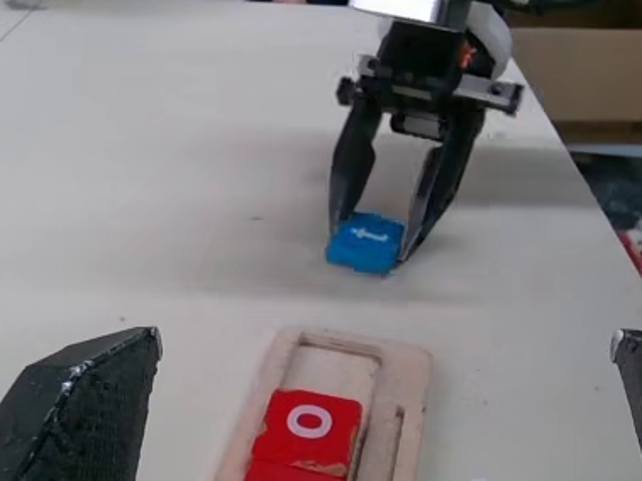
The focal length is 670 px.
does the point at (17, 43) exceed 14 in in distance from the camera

yes

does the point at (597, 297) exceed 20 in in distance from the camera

no

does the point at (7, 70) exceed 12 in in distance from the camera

yes

